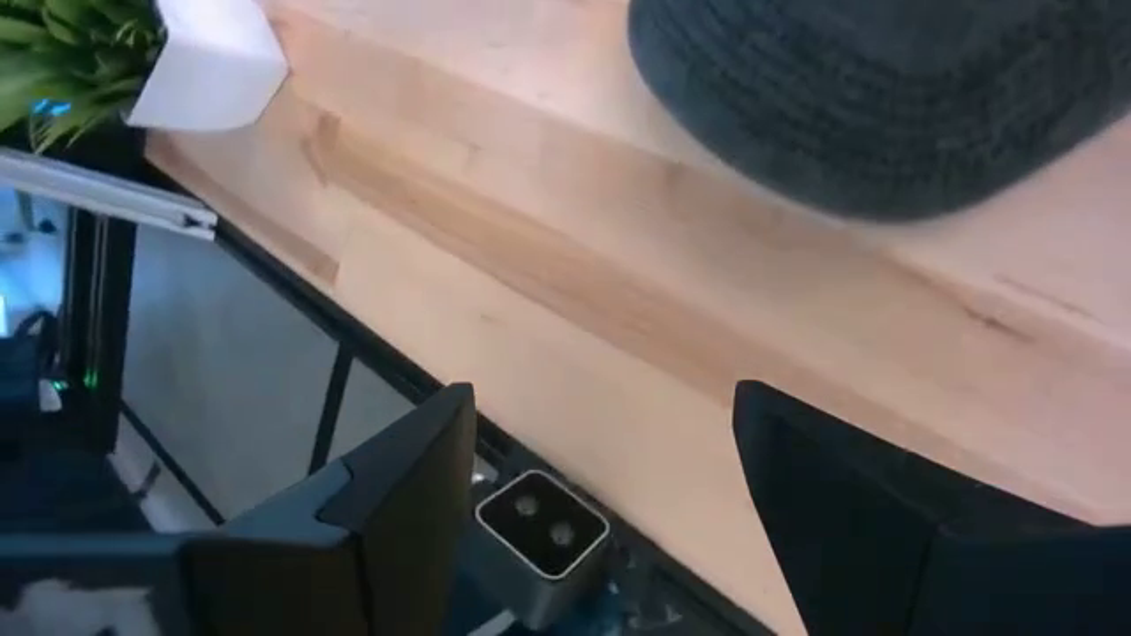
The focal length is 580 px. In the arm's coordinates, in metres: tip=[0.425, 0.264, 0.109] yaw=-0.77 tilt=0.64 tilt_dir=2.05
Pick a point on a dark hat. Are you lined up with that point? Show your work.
Dark hat: at (956, 113)
Going straight down, the gripper lands at: (779, 326)
Gap right in the image ≈ 0.046 m
Gap up in the image ≈ 0.064 m
Image right, in the arm's axes = (cos(yaw), sin(yaw)) = (cos(-0.77), sin(-0.77)) = (0.718, -0.696)
Image up, in the arm's axes = (-sin(yaw), cos(yaw)) = (0.696, 0.718)
Move = gap right * image right + gap up * image up = 0.046 * (0.718, -0.696) + 0.064 * (0.696, 0.718) = (0.078, 0.014) m
Target = tip + move = (0.425, 0.264) + (0.078, 0.014) = (0.503, 0.278) m
Distance to move = sqrt(0.078^2 + 0.014^2) = 0.079 m
Lined up (within 0.02 m)? 0.079 >= 0.02, so no
